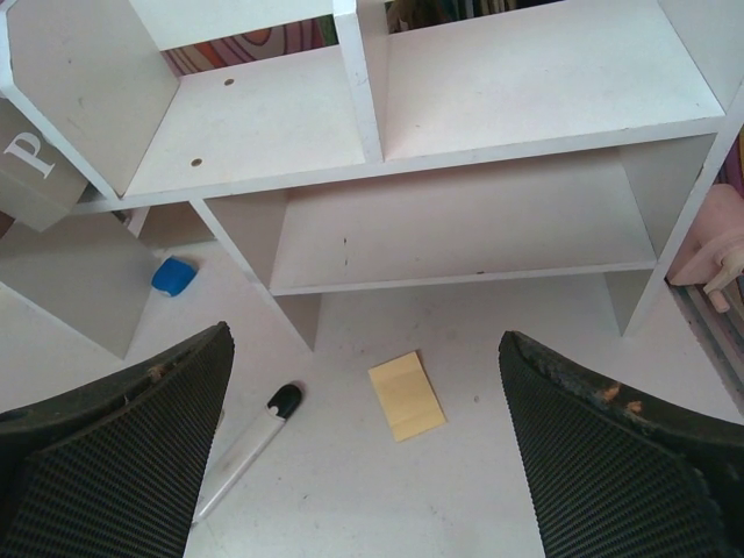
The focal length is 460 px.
Measured end to end, the small yellow sticky note is approximately 2.9 inches.
The estimated width of the small yellow sticky note is 2.0 inches.
The range from the camera to the small yellow sticky note is 17.8 inches.
